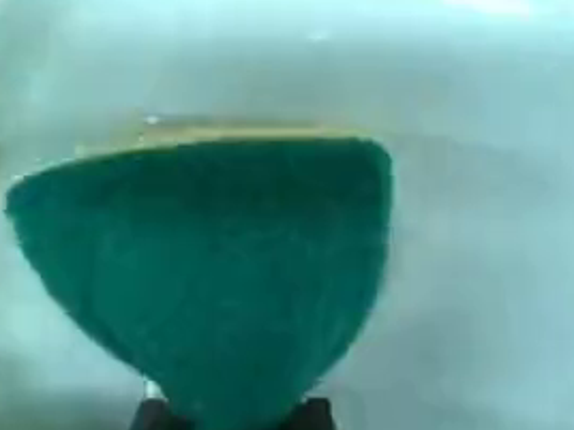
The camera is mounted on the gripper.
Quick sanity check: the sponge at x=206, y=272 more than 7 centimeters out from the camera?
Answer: Yes.
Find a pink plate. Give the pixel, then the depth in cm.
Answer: No pink plate in this image.
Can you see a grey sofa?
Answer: No.
